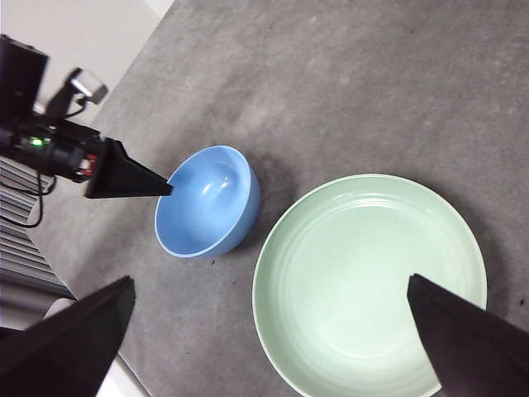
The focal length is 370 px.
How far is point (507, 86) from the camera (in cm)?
34.1
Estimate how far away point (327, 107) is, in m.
0.44
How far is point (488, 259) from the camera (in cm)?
29.3
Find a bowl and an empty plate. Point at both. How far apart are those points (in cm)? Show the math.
Bowl: at (202, 203), depth ~ 47.3 cm
Empty plate: at (369, 280), depth ~ 32.9 cm
Difference in the image plane ~ 18.5 cm
Depth difference = 47.3 - 32.9 = 14.4 cm
Total distance = sqrt(difference in the image plane**2 + depth difference**2) = sqrt(18.5**2 + 14.4**2) = 23.4 cm
